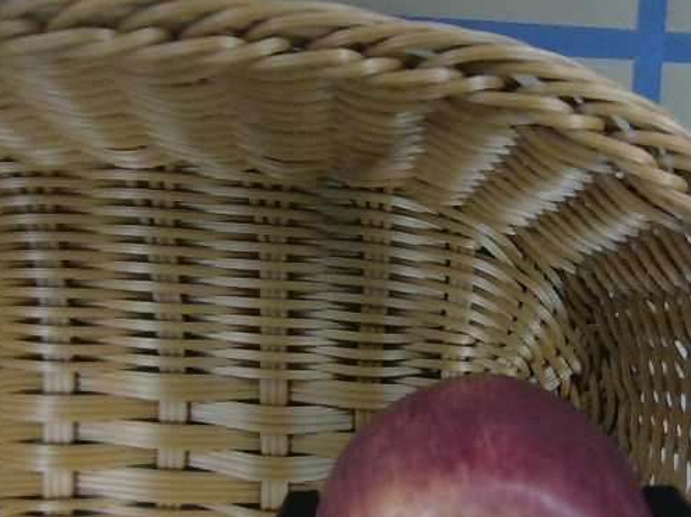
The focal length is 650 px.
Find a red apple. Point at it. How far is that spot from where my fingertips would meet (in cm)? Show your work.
Where the fingertips would meet: at (479, 515), depth ≈ 16.0 cm
Red apple: at (479, 499), depth ≈ 12.1 cm
Forward = object depth - fingertip depth = 12.1 - 16.0 = -3.9 cm
Right of the fingertips ≈ -0.3 cm
Down from the fingertips ≈ -1.7 cm
Total distance = √(forward² + right² + down²) = √((-3.9)² + (-0.3)² + (-1.7)²) = 4.3 cm
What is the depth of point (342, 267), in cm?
20.8
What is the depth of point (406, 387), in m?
0.215
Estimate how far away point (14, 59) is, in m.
0.140
